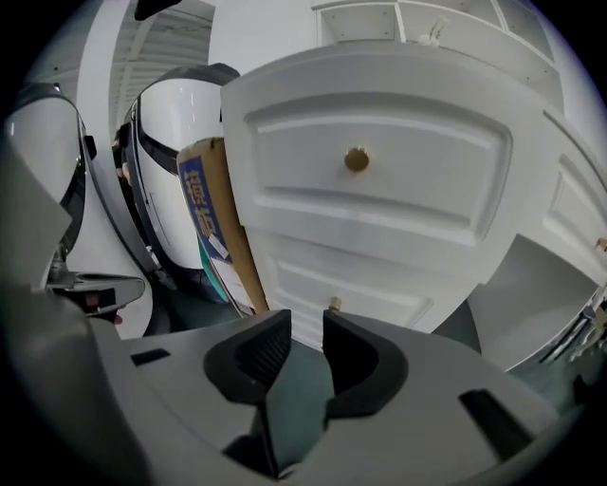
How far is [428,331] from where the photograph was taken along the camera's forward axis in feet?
0.615

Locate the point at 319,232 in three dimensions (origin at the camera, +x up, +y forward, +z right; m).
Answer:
(0.013, 0.175, 0.015)

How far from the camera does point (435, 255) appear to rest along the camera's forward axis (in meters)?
0.123

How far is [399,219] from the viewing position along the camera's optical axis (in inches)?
5.01

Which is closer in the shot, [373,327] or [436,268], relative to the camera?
[373,327]

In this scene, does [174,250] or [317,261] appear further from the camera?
[174,250]

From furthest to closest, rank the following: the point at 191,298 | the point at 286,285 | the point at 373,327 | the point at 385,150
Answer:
the point at 191,298, the point at 286,285, the point at 385,150, the point at 373,327

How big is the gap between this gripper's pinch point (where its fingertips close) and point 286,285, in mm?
189

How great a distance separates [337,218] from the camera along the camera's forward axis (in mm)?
156

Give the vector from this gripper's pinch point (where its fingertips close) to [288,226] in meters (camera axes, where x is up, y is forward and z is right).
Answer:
(0.075, 0.086, -0.017)

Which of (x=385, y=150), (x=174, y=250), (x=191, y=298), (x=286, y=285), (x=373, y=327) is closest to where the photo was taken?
(x=373, y=327)

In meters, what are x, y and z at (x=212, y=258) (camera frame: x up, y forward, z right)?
(-0.045, 0.346, -0.254)

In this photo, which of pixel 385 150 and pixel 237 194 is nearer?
pixel 385 150

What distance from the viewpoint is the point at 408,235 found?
0.424 ft

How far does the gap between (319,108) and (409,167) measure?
9.9 centimetres

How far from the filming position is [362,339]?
0.203 feet

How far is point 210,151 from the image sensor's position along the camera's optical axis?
0.174 metres

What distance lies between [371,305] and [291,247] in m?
0.164

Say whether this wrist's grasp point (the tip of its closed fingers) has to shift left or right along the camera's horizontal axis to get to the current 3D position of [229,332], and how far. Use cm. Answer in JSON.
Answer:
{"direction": "left", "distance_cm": 3.6}

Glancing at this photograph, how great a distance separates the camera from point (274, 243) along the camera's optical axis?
23.6cm

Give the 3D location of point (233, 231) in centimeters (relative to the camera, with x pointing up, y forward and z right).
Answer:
(2.1, 25.7, -14.0)

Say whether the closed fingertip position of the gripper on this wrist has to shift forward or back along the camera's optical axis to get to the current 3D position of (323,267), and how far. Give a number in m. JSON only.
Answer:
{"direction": "forward", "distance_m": 0.109}

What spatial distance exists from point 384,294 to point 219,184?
314mm

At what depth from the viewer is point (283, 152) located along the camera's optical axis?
144 mm

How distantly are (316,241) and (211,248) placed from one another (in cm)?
28.6

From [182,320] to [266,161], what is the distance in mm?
878

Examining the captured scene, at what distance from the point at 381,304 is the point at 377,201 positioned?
0.547 feet
